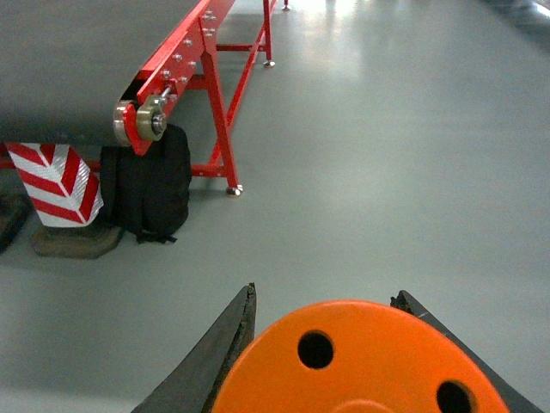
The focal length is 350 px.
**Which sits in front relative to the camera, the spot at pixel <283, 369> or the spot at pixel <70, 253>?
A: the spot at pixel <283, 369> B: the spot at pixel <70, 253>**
A: the spot at pixel <283, 369>

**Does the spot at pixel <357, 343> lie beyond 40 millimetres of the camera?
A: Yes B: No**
A: Yes

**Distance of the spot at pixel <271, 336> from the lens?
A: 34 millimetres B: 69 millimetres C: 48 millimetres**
B: 69 millimetres

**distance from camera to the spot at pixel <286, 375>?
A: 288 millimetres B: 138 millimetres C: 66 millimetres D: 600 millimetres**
C: 66 millimetres

